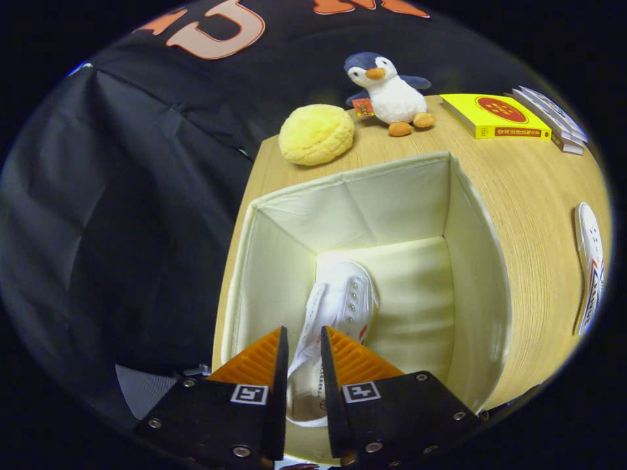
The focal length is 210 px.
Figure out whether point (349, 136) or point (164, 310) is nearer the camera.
point (349, 136)
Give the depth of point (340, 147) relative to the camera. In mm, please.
365 millimeters
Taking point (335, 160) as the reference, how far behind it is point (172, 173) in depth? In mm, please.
269 millimeters
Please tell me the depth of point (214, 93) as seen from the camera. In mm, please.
557 millimeters
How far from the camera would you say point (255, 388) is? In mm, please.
61 millimeters
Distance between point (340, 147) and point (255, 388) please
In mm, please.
405 millimeters
